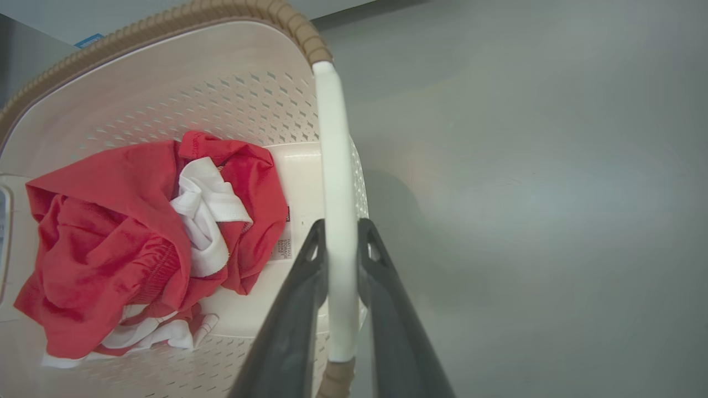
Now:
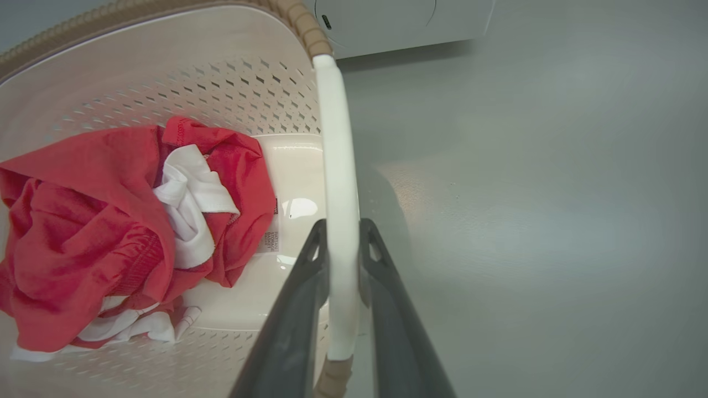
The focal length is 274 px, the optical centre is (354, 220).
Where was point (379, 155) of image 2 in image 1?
[405, 77]
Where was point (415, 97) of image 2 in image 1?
[433, 26]
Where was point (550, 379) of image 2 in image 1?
[551, 230]
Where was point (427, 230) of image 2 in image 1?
[448, 131]
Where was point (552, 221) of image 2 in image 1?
[548, 109]
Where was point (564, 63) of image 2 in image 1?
out of view
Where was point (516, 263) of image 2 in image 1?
[521, 146]
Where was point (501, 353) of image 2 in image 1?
[511, 216]
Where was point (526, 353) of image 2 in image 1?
[531, 213]
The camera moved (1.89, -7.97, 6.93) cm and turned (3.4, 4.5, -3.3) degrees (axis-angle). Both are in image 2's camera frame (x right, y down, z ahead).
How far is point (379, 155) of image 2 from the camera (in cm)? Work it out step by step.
In image 1: (405, 77)
Lens distortion: small
Corrected for the turn = (405, 77) rotated by (-3.4, -4.5, 3.3) degrees = (389, 101)
Shift in y = 101 − 155 = -54 px
Pixels from centre = 101 − 220 = -119 px
Depth = (focal length × move down − pixels from centre × move ahead) / shift = (274 × (-7.97) − (-119) × 6.93) / (-54) = (-2183.78 − (-824.67)) / (-54) = -1359.11 / (-54) = 25.2 cm
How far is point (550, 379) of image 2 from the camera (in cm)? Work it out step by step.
In image 1: (551, 230)
Lens distortion: small
Corrected for the turn = (551, 230) rotated by (-3.4, -4.5, 3.3) degrees = (520, 256)
Shift in y = 256 − 379 = -123 px
Pixels from centre = 256 − 220 = 36 px
Depth = (focal length × move down − pixels from centre × move ahead) / shift = (274 × (-7.97) − 36 × 6.93) / (-123) = (-2183.78 − 249.48) / (-123) = -2433.26 / (-123) = 19.8 cm
